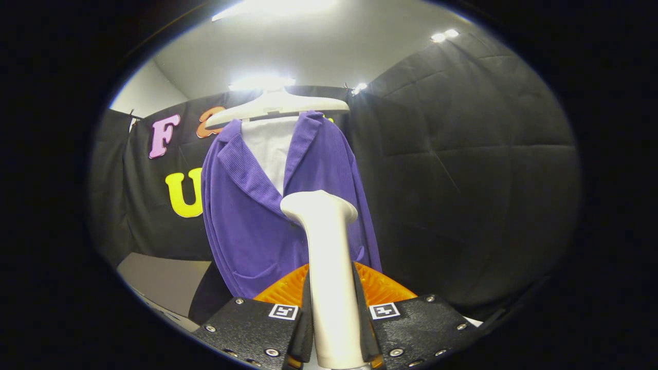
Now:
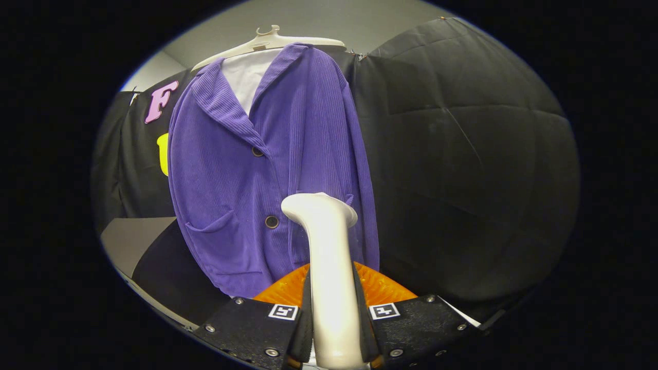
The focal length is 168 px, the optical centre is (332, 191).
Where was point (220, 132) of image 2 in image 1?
[260, 209]
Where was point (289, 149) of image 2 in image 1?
hidden
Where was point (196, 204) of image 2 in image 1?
[243, 260]
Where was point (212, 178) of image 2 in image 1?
[256, 241]
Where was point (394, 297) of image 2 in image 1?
on the gripper
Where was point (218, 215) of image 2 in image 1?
[264, 267]
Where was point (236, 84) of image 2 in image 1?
[262, 160]
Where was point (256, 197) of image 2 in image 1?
[297, 255]
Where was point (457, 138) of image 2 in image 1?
[443, 179]
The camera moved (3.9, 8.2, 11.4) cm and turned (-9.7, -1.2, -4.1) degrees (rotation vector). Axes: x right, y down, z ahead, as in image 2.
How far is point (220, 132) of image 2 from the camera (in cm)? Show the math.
Same point in image 1: (260, 209)
Lens distortion: too large to triangulate
Depth by eye ≈ 21.2 cm
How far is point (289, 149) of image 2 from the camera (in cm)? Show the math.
Same point in image 1: hidden, so can't triangulate
Depth by eye ≈ 24.2 cm
